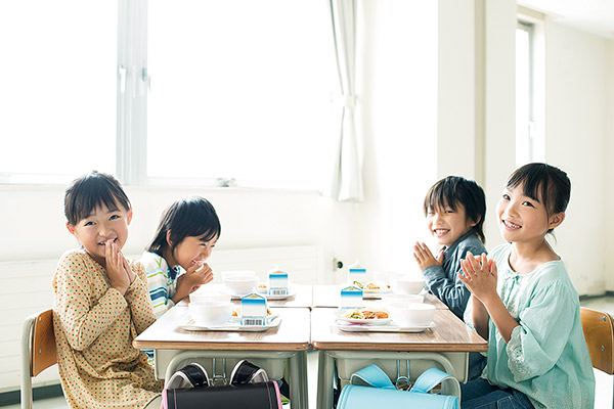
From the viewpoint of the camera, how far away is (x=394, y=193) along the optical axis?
3.33 meters

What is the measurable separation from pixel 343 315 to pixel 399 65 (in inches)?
88.5

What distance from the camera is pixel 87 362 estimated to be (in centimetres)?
148

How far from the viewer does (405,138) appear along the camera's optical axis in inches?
127

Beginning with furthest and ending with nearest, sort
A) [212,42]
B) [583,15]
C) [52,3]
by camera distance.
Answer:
[583,15]
[212,42]
[52,3]

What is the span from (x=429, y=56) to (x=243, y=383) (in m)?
2.39

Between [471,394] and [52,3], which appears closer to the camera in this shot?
[471,394]

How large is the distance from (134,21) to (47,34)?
0.45m

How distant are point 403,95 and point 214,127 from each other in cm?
123

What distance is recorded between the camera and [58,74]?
8.75 feet

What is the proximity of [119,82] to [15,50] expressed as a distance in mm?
507

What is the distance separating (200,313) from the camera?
134 centimetres

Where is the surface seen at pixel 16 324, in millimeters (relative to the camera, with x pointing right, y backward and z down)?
(-1376, -2371, 570)

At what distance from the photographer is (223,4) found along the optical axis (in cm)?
318

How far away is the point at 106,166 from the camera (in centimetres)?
280

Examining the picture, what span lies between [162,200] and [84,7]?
1122mm

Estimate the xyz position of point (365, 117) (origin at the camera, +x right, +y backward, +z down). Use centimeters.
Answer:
(43, -361, -63)

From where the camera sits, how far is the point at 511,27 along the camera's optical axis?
3.23 m

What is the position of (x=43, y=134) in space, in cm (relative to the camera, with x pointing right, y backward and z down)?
(-140, -265, -37)

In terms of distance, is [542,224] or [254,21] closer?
[542,224]

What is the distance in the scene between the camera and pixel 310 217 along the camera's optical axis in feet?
11.4

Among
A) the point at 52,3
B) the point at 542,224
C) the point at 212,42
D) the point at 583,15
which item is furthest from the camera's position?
the point at 583,15

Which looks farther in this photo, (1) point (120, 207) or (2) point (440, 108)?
(2) point (440, 108)
